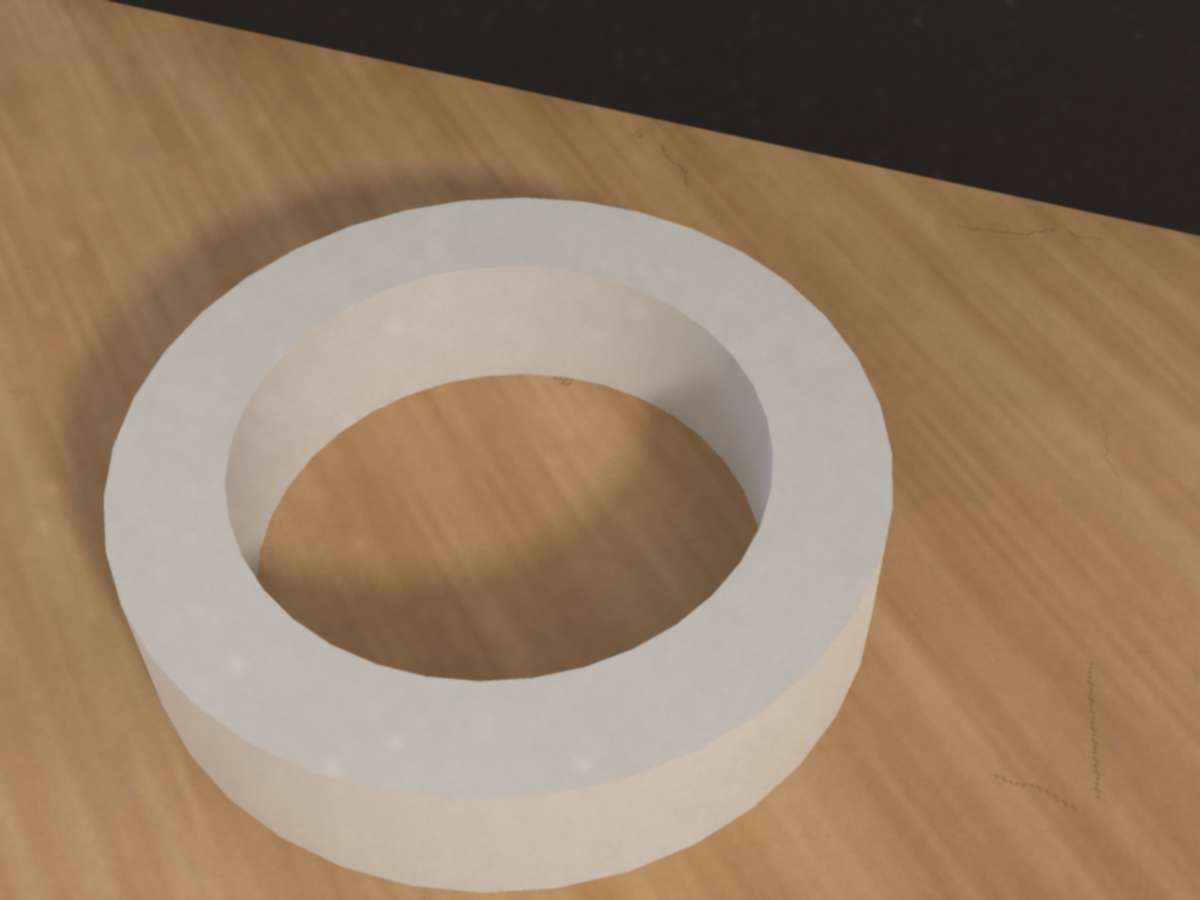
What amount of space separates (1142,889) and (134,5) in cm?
26.3

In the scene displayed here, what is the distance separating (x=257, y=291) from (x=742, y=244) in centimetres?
8.9

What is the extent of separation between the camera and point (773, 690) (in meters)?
0.196

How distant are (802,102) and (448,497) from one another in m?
0.105

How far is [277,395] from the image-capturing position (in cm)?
23.7

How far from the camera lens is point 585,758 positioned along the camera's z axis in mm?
190

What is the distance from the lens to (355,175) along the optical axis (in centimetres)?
30.0

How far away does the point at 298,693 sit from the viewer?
0.196m

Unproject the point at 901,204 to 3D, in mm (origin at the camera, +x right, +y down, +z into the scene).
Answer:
(55, -45, 292)

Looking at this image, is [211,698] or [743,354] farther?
[743,354]

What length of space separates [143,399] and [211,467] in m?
0.018

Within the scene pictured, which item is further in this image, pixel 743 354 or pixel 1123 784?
pixel 743 354

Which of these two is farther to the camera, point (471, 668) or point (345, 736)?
point (471, 668)

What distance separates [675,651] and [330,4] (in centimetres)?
17.7

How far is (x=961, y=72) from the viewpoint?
278 mm

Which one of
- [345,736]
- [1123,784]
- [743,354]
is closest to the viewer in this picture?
[345,736]

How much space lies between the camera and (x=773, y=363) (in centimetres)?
23.2

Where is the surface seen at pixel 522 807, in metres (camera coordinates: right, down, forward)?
(-0.009, 0.042, 0.188)

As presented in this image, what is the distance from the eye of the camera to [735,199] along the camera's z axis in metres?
0.294

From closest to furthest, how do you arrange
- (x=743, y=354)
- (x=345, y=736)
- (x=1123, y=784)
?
(x=345, y=736), (x=1123, y=784), (x=743, y=354)

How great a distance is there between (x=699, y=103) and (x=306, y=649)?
0.487 ft

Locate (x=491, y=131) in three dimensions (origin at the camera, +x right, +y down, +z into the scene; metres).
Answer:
(-0.021, -0.062, 0.308)

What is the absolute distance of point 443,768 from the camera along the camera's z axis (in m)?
0.189
